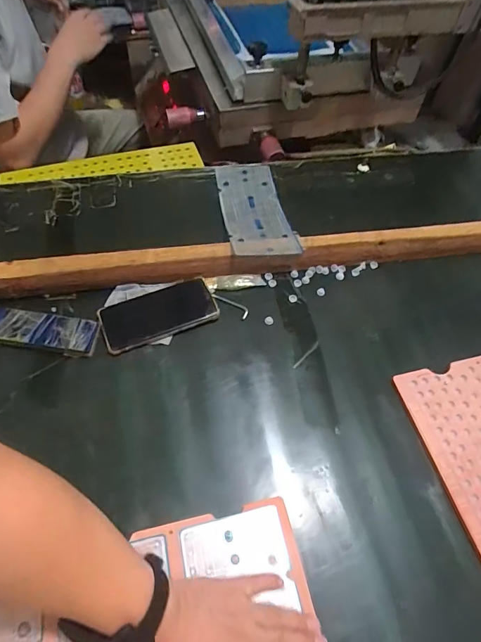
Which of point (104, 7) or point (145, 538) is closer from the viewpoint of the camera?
point (145, 538)

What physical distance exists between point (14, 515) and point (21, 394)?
302 millimetres

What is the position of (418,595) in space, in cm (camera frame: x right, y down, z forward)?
(18.5, 28.7, 41.7)

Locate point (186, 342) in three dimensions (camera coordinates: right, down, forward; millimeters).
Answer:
(-76, 29, 554)

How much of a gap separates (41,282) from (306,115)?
604 mm

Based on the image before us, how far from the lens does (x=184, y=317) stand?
557 mm

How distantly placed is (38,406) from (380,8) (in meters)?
0.762

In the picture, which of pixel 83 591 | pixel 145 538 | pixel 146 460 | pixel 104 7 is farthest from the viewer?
pixel 104 7

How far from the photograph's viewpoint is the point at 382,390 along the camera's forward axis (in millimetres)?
523

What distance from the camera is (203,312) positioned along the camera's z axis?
0.557 metres

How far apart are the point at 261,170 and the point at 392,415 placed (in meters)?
0.491

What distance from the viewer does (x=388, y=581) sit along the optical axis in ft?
1.392

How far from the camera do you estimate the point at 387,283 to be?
0.623 m

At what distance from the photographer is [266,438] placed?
1.574ft

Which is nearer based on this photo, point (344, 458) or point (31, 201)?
point (344, 458)

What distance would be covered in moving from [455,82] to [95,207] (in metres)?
0.830

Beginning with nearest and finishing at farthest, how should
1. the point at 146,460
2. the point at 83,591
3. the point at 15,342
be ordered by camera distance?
1. the point at 83,591
2. the point at 146,460
3. the point at 15,342

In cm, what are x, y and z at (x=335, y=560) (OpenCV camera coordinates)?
(10.3, 26.0, 43.3)

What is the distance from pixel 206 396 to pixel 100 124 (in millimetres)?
1111

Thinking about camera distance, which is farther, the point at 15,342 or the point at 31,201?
the point at 31,201

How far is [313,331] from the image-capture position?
569 mm

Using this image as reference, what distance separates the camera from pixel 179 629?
0.340m

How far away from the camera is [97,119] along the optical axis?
1.243 meters
